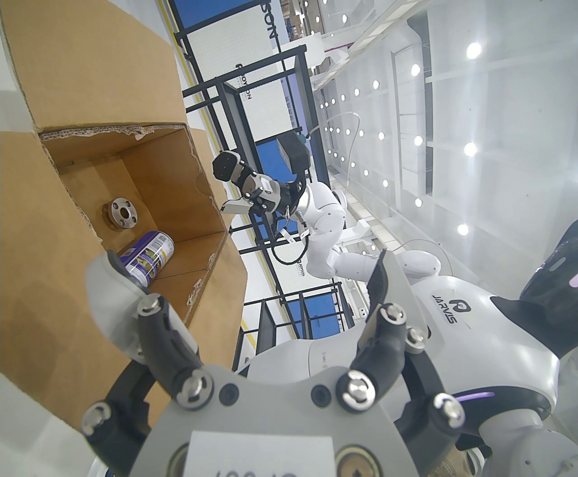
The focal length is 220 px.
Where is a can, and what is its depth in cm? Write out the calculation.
Position in the image: (146, 255)
Opposite edges: (136, 241), (162, 268)
Span in pixels = sqrt((162 - 136)^2 + (268 - 241)^2) = 37 px
Physical span: about 6.3 cm
Distance = focal length * physical span / span in pixels = 220 * 6.3 / 37 = 37.5 cm
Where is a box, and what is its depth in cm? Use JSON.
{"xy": [172, 181], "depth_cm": 44.1}
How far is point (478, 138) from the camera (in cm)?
357.3
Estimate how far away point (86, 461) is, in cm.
23.9
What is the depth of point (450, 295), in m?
0.42
